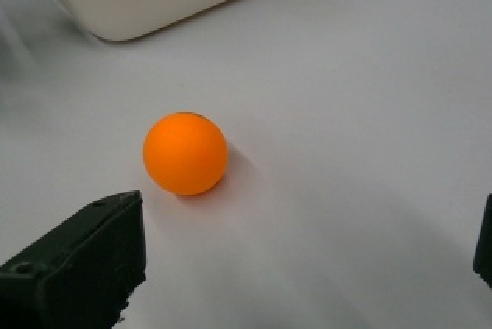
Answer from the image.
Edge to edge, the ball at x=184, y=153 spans 38 millimeters.
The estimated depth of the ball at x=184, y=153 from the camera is 150 millimeters.
